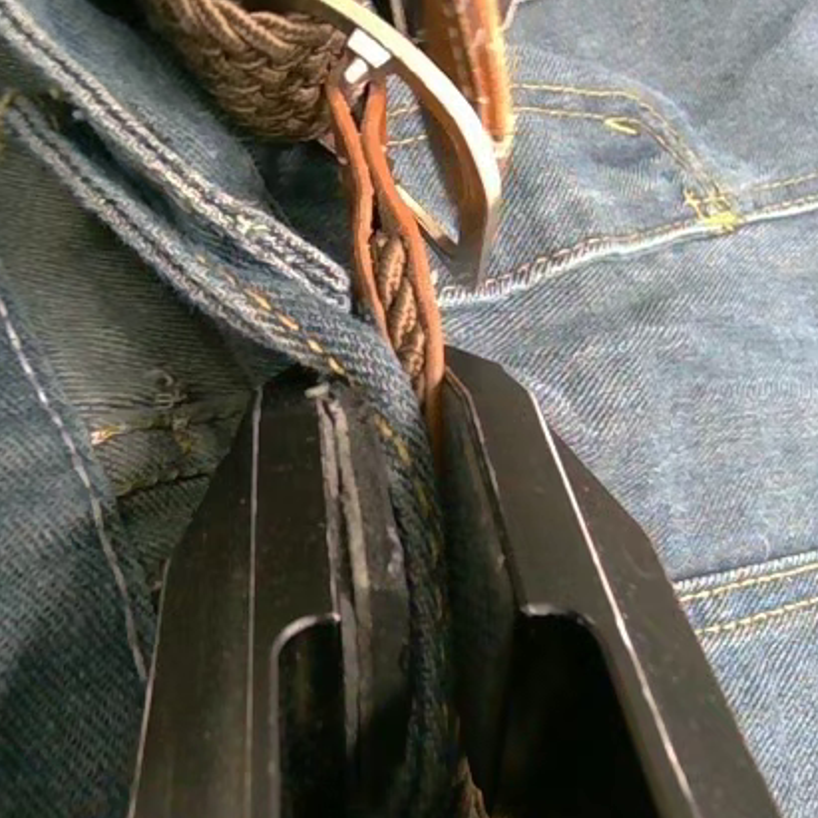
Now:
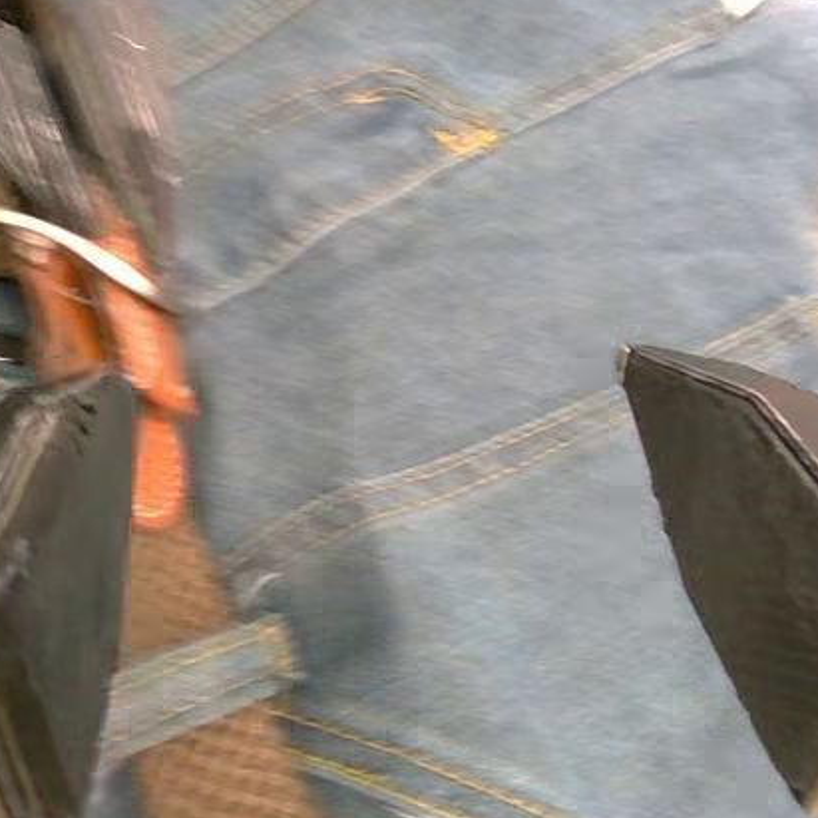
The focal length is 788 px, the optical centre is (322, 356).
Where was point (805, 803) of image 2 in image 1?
on the gripper
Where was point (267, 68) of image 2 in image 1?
hidden
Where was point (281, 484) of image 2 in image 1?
hidden
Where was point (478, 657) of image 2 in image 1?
out of view
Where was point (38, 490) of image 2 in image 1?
on the gripper
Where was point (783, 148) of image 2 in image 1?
out of view
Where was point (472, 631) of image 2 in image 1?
out of view
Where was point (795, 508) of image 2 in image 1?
on the gripper
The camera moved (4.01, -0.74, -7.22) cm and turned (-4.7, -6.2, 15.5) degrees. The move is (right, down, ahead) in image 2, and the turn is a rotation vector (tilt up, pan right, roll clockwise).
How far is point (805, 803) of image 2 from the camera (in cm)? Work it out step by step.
Same point in image 1: it moves with the camera, so can't triangulate
Depth ≈ 7.0 cm
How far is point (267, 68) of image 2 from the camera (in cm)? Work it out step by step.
Same point in image 1: hidden, so can't triangulate
Depth ≈ 24.6 cm
